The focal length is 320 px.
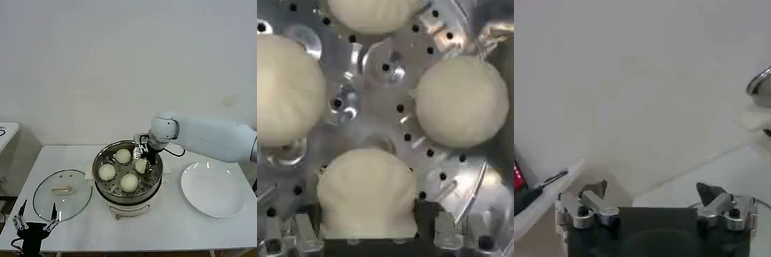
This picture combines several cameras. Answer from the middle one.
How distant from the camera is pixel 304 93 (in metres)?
0.202

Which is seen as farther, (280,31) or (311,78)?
(280,31)

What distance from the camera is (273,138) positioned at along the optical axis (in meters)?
0.200

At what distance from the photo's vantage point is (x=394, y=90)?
0.872 feet

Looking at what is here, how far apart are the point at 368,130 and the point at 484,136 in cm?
8.9

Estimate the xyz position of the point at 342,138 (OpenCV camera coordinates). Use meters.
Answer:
(-0.034, 0.008, 0.249)

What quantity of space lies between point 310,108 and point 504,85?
146 mm

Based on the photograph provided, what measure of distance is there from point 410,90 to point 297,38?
10.0 cm

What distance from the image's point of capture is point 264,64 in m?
0.189

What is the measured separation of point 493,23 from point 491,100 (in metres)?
0.065

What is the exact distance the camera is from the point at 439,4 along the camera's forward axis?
279 mm

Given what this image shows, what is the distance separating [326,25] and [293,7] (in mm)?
30

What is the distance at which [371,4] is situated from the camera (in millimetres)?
228

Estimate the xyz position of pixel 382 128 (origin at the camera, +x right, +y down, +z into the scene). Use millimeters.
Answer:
(-3, 0, 260)

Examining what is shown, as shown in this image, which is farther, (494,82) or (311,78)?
(494,82)

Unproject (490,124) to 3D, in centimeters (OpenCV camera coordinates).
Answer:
(7.6, -0.3, 24.3)

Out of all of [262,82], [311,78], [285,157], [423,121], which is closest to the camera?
[262,82]

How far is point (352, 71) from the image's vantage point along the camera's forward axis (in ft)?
0.843

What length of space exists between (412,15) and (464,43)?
0.189 feet

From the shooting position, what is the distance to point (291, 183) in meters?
0.232

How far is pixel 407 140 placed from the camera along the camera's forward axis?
0.268 m

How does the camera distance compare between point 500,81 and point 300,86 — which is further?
point 500,81

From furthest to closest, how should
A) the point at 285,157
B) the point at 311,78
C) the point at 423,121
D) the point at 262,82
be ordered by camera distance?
1. the point at 423,121
2. the point at 285,157
3. the point at 311,78
4. the point at 262,82
